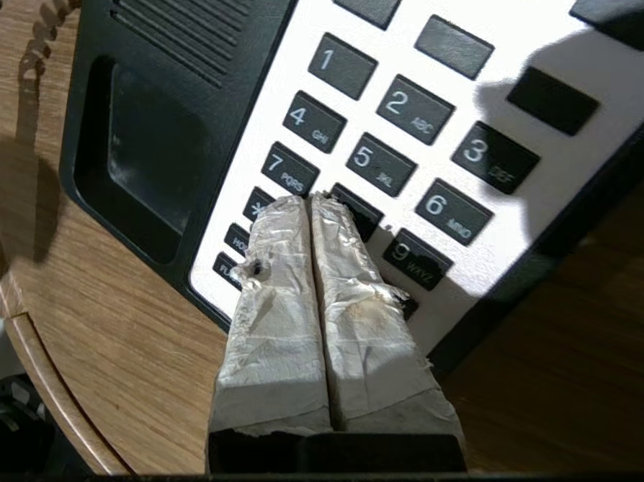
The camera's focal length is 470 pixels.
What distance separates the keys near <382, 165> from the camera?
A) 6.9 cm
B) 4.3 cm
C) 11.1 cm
C
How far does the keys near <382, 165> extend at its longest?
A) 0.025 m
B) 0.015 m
B
